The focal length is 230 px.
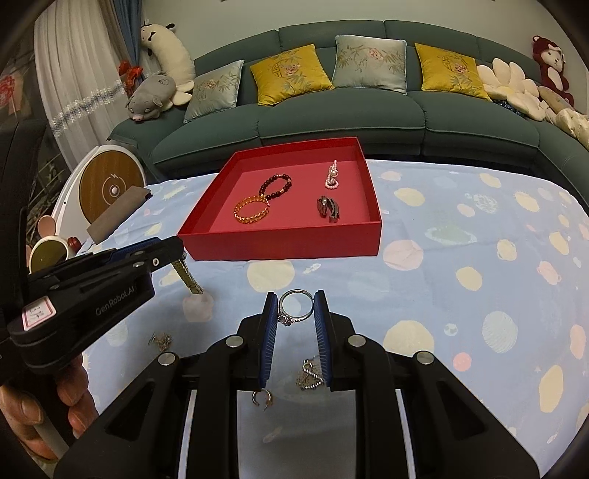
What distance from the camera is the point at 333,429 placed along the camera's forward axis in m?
0.127

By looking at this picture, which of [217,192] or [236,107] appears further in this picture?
[236,107]

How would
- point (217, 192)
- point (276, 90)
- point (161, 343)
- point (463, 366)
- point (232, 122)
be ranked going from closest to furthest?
point (463, 366) < point (161, 343) < point (217, 192) < point (232, 122) < point (276, 90)

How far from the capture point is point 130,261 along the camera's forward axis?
0.089m

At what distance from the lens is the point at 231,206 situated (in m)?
0.364

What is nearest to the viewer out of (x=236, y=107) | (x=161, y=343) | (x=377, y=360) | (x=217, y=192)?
(x=377, y=360)

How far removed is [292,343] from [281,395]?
5.0cm

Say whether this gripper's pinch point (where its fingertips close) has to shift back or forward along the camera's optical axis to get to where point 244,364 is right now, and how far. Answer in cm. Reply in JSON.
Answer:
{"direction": "back", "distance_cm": 5.9}

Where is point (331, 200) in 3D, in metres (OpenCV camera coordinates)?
(0.052, -0.053, 0.309)

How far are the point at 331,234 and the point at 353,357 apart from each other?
159 mm

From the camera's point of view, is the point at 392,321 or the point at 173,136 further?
the point at 173,136

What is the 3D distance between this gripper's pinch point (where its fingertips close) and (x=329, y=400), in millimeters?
97

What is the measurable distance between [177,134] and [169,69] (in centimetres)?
86.9

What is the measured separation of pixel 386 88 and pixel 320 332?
1257mm

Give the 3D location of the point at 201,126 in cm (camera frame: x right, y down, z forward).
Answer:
(-49.2, -59.7, 102.0)

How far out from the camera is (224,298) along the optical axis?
0.783 feet

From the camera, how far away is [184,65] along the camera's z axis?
48.78 inches

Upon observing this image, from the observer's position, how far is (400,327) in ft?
0.580

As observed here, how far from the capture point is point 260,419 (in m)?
0.141

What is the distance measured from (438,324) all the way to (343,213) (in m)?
0.188

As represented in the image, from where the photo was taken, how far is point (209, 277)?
26.5 cm

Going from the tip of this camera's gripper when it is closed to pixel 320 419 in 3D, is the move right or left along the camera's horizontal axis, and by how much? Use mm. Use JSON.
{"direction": "right", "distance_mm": 19}

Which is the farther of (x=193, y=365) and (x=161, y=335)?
(x=161, y=335)

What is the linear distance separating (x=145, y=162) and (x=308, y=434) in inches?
57.92

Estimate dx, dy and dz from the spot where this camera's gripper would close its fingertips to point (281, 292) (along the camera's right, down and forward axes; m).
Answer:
(-0.015, 0.018, 0.103)

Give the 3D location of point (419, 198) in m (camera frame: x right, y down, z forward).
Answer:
(0.183, -0.060, 0.292)

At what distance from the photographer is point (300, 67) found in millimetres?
992
